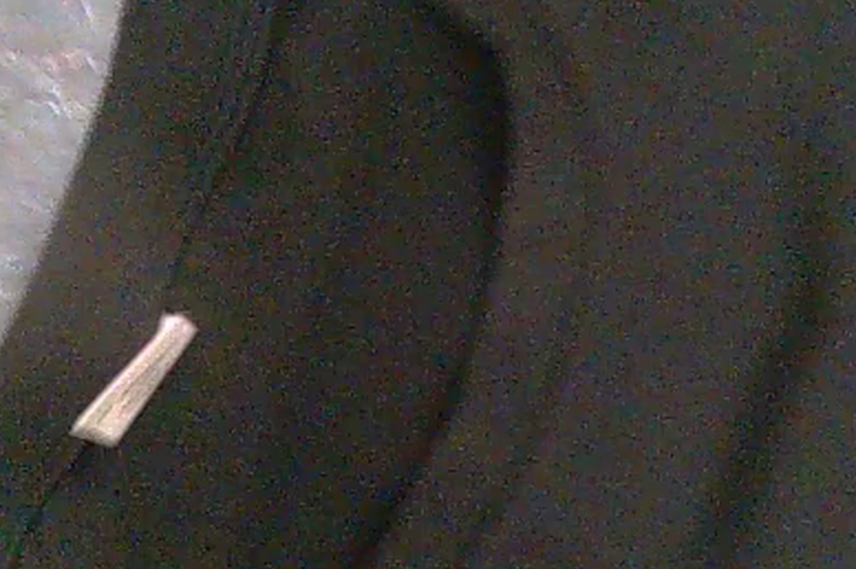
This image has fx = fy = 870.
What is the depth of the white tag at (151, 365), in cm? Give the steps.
True span: about 2.4 cm
Opposite edges: (89, 441), (189, 320)
Apparent span = sqrt((189 - 89)^2 + (441 - 320)^2) = 157 px
Distance from the camera = focal length * true span / apparent span = 870 * 2.4 / 157 = 13.3 cm
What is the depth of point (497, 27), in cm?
14.1
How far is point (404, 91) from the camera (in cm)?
13.9
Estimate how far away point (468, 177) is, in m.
0.14
